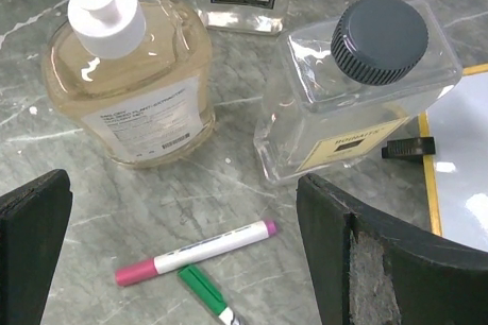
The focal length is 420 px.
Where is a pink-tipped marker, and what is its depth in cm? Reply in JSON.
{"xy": [249, 234], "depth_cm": 30.8}
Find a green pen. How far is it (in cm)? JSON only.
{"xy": [192, 275], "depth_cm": 29.9}
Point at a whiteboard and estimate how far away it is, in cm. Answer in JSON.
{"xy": [478, 174], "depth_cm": 27.9}
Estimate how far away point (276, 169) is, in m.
0.294
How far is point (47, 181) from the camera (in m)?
0.128
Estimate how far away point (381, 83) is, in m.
0.171
